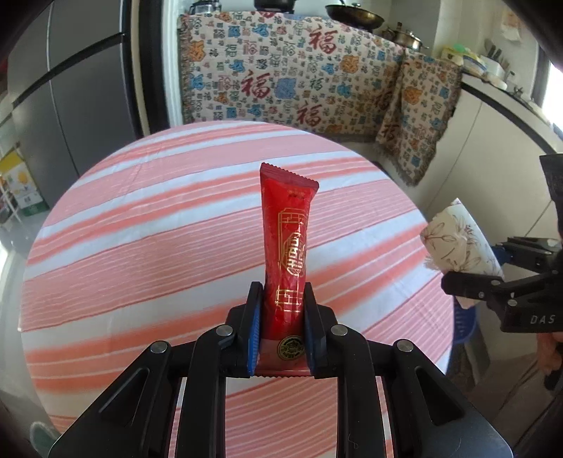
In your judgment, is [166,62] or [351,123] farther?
[351,123]

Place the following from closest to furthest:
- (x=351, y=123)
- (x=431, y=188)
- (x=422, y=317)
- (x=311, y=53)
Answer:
(x=422, y=317)
(x=311, y=53)
(x=431, y=188)
(x=351, y=123)

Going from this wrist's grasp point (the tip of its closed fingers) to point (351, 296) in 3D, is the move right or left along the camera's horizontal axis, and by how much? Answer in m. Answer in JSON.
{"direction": "right", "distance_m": 0.068}

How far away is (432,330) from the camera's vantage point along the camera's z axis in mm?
165

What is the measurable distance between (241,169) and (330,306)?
0.221 m

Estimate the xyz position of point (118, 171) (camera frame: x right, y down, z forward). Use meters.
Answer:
(-0.265, -0.102, 0.275)

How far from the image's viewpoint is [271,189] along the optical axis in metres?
0.115

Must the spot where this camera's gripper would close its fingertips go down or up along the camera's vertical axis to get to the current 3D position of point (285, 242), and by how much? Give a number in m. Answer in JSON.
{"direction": "up", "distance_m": 0.031}

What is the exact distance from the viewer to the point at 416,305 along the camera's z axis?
0.184m

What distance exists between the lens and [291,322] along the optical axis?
0.094 metres

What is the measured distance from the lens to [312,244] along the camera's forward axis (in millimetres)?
226

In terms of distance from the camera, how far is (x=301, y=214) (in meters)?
0.112

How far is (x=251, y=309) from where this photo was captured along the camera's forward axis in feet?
0.293

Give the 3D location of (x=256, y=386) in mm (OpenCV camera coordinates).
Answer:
(-16, 112, 129)

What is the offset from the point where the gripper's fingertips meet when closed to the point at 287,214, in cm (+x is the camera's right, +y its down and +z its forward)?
(0.4, -4.5, -1.9)

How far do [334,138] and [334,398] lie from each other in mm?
944

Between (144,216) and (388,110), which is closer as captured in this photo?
(144,216)

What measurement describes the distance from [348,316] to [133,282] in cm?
20.1

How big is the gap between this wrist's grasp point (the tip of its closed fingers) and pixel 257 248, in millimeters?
89

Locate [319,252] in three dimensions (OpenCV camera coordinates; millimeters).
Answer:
(41, 20, 220)

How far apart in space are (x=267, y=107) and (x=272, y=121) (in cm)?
6.3

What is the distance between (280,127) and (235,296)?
0.369 metres

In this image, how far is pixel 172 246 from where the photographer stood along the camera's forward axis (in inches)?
7.94

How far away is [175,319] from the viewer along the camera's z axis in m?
0.155

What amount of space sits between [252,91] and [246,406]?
85.1 centimetres

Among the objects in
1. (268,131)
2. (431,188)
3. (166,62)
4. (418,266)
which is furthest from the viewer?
(431,188)

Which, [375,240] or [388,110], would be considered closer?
[375,240]
